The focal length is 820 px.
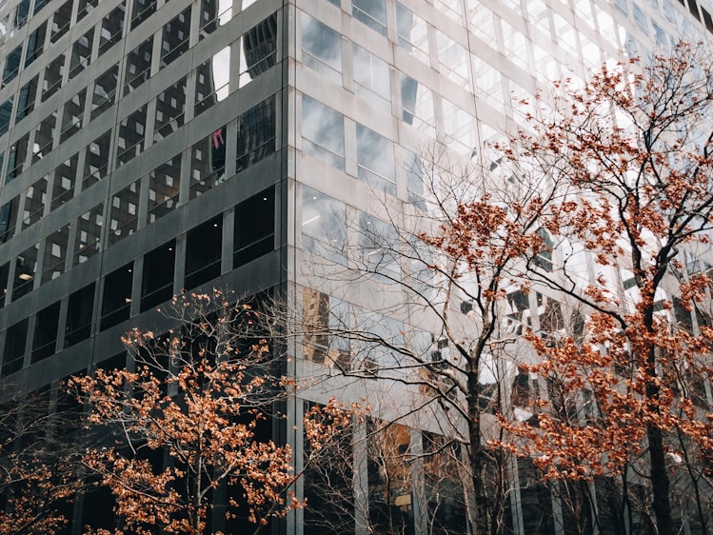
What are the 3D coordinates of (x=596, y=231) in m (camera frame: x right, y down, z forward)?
(4.64, -0.69, 15.90)

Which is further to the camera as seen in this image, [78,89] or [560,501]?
[78,89]

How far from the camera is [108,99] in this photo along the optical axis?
4130 centimetres

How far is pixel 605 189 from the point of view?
16416 millimetres

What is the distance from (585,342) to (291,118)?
1464cm

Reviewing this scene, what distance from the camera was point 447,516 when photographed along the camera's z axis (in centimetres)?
2965

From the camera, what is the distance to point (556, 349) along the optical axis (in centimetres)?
1549

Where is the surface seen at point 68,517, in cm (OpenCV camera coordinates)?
(-1204, 1043, 3406)

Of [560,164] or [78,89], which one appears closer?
[560,164]

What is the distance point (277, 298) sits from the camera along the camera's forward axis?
27.0 m

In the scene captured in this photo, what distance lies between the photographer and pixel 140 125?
3830 centimetres

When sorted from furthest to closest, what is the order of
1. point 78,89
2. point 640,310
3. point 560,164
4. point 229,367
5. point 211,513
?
1. point 78,89
2. point 560,164
3. point 211,513
4. point 229,367
5. point 640,310

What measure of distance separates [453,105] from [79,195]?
18.7 m

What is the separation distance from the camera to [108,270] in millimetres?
36505

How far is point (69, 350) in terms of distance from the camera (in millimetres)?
37014

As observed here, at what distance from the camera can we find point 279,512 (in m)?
23.1

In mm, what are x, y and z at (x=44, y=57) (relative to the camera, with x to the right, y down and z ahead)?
(-18388, -12362, 48049)

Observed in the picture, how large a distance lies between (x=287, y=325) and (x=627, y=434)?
9411 mm

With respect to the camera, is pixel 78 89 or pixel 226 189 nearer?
pixel 226 189

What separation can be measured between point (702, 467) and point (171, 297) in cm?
2009

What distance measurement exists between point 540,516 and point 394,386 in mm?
8766

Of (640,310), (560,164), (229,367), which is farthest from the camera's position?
(560,164)

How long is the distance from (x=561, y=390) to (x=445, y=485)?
788cm
